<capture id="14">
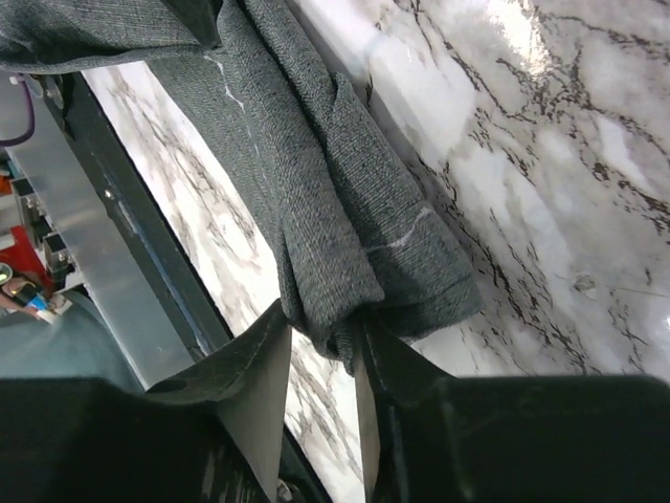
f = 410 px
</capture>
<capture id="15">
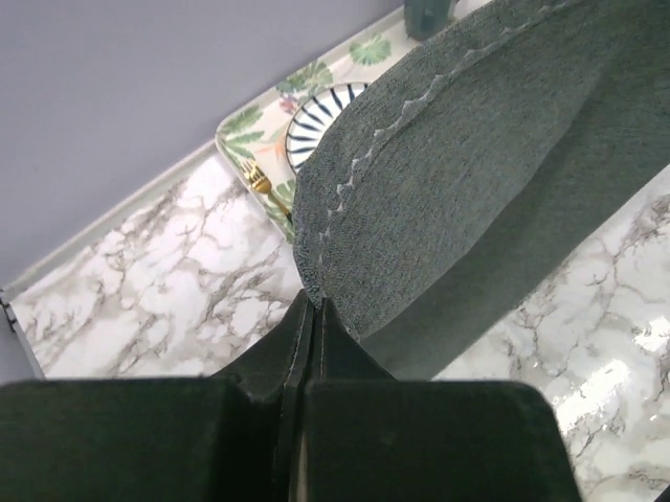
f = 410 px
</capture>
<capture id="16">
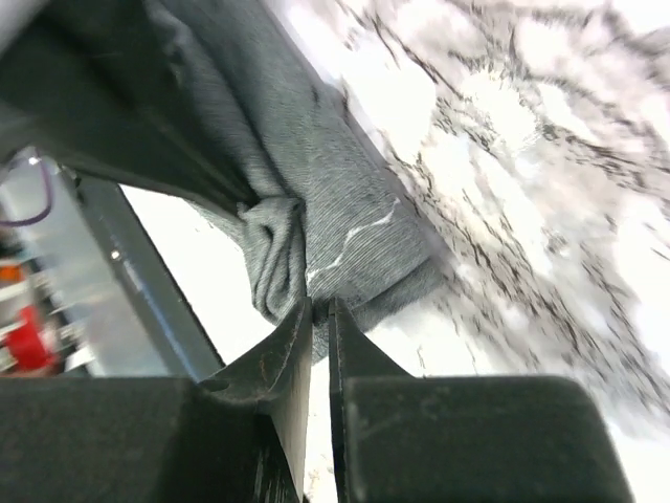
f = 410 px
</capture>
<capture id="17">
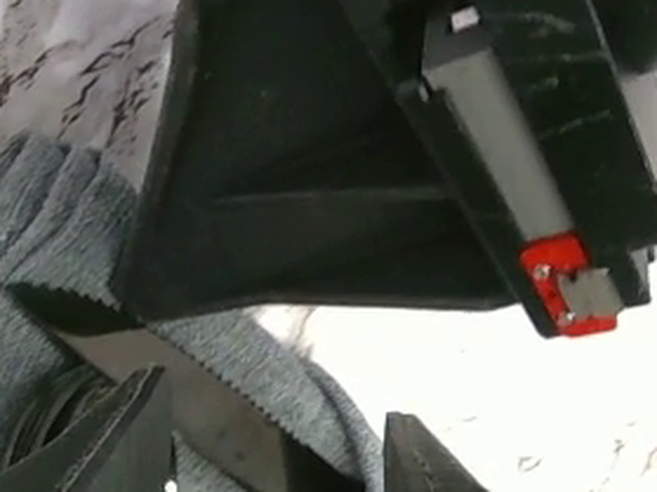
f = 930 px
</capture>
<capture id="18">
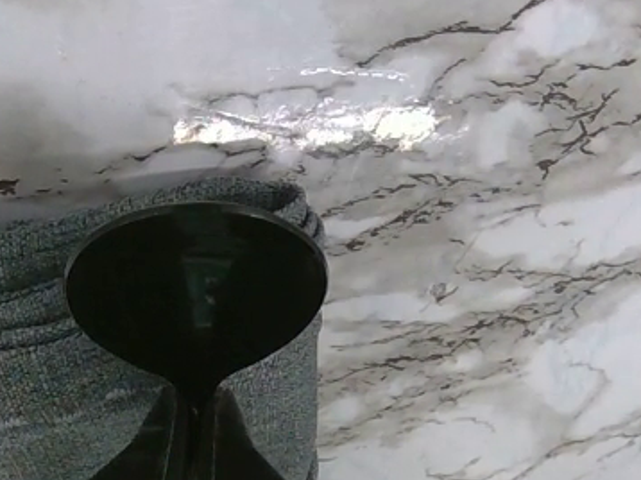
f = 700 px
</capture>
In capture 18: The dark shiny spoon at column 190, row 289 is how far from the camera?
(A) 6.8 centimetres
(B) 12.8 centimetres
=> B
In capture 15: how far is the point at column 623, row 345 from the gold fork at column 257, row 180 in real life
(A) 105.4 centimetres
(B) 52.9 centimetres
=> B
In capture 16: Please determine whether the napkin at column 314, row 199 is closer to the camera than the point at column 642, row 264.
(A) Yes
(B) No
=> B
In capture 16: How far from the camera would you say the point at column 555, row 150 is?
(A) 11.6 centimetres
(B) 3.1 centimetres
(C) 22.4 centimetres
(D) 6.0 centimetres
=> A
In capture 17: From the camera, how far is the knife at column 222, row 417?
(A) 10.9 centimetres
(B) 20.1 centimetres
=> B
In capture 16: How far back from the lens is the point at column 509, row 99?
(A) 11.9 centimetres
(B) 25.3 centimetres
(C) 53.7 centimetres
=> A
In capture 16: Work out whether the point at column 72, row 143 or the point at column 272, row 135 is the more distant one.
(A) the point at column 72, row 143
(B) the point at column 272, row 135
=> B
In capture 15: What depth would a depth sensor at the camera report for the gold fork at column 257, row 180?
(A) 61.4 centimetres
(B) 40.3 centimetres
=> A
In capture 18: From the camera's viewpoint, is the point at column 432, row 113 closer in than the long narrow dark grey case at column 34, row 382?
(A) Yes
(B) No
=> B
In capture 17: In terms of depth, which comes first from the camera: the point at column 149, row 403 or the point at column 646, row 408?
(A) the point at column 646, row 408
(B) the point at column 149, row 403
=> B
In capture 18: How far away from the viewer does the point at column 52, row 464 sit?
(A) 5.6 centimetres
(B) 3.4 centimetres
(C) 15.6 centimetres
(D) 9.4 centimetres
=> C
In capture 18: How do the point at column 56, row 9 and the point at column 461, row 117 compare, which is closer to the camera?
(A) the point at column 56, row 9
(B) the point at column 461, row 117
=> A
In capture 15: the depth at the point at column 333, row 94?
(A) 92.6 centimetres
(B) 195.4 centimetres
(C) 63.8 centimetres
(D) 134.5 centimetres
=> C
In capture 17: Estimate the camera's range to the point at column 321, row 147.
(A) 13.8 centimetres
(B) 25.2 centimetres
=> A
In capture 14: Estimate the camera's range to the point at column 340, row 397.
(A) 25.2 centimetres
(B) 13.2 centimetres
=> A
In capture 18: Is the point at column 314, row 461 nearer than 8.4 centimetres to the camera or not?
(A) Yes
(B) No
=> B
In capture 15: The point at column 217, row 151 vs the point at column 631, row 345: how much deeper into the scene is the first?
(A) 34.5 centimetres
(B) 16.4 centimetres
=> B
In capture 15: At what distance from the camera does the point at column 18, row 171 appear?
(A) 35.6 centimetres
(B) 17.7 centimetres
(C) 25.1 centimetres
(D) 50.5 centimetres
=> D
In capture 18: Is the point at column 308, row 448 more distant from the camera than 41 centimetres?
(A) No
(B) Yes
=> A
